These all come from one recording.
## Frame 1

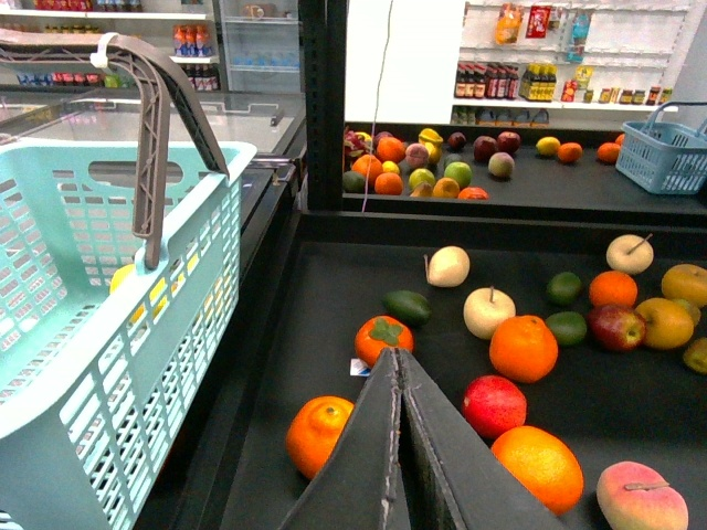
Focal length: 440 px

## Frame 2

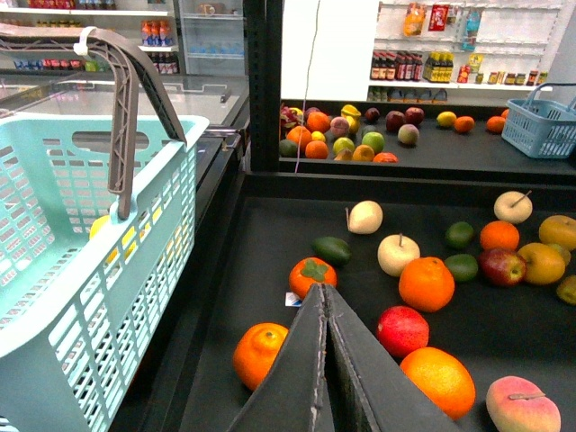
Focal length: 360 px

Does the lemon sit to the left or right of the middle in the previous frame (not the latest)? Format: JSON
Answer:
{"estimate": "right"}
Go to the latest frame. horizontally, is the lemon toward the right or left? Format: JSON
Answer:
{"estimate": "right"}
